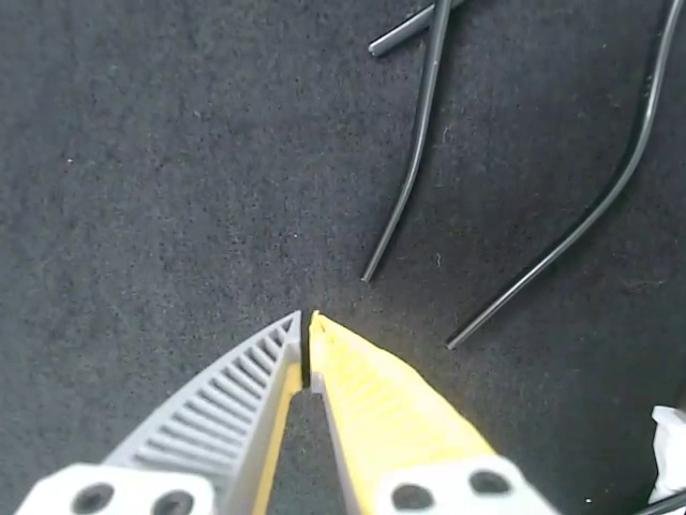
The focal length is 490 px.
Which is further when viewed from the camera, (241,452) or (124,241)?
(124,241)

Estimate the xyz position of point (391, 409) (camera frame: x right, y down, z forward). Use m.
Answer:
(0.012, 0.030, 0.095)

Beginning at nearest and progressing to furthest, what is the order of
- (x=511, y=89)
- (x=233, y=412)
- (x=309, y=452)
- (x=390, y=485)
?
(x=390, y=485), (x=233, y=412), (x=511, y=89), (x=309, y=452)

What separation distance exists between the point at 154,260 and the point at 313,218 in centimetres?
5.4

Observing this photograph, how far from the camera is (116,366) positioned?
165 millimetres

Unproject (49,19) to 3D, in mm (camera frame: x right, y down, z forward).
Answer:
(-87, -72, 151)

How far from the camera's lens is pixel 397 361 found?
0.364 feet

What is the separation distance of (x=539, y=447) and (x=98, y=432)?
0.149 meters

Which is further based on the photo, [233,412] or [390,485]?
[233,412]

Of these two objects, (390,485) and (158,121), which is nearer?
(390,485)

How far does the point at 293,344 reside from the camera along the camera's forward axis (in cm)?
11.8

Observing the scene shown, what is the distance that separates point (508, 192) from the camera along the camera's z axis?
149 millimetres

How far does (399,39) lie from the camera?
0.474ft

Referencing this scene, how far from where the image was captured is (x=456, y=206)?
5.94 inches

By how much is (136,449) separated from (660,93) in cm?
16.3

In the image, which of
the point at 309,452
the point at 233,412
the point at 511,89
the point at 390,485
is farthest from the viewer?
the point at 309,452

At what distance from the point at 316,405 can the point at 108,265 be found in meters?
0.082

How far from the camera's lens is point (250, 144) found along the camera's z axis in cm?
15.2

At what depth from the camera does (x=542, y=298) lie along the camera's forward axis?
0.153 metres

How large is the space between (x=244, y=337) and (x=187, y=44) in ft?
0.306

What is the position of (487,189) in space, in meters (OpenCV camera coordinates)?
(0.048, -0.019, 0.149)

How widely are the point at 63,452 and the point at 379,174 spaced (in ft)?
0.477

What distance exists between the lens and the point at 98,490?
7.2cm
